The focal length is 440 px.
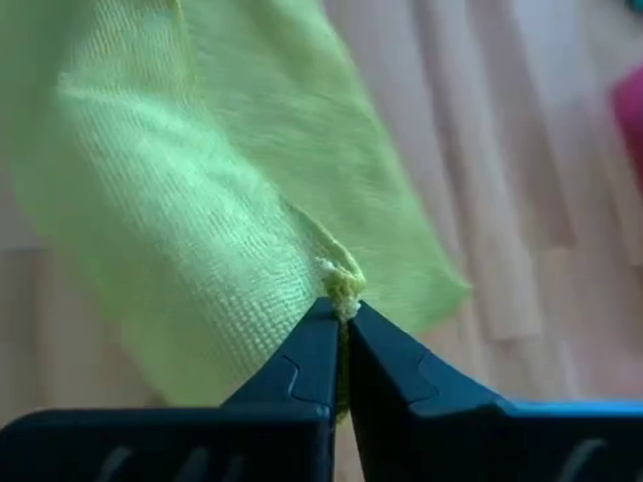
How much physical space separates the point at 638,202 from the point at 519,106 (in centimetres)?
11.1

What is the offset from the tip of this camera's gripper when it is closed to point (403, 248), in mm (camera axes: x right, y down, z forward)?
(40, -15, 131)

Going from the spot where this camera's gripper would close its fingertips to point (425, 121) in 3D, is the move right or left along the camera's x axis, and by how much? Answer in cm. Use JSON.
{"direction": "right", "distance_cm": 6.0}

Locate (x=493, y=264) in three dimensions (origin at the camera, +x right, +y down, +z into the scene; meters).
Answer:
(0.103, 0.014, 0.266)

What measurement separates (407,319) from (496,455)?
0.201 meters

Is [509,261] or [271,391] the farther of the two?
[509,261]

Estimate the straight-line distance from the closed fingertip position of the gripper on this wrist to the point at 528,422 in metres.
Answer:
0.075

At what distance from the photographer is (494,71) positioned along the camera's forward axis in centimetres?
30.3

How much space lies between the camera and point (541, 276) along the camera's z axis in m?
0.275

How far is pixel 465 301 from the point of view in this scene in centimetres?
25.4

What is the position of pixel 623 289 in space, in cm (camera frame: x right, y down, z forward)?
(19.8, 3.2, 29.3)

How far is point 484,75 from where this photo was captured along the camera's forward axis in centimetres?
29.9

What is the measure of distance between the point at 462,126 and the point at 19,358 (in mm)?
274

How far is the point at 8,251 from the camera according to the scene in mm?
187

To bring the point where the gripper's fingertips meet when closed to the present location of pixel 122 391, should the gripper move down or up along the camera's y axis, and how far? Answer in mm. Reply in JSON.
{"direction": "down", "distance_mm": 49}

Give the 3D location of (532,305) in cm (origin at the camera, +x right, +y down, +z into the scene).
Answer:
(12.7, 3.9, 26.8)

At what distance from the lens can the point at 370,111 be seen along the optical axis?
0.258 metres

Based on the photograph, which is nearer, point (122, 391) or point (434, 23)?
point (122, 391)

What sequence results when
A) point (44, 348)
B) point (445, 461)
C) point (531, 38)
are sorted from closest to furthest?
point (445, 461) < point (44, 348) < point (531, 38)

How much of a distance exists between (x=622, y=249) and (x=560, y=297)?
67 mm

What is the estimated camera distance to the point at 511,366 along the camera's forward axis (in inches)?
9.99

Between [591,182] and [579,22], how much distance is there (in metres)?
0.133

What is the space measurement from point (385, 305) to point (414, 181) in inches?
3.14

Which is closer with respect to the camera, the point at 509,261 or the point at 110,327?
the point at 110,327

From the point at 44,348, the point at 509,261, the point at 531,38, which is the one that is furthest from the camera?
the point at 531,38

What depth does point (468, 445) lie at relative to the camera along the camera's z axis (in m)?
0.042

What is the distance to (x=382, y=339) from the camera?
0.081 meters
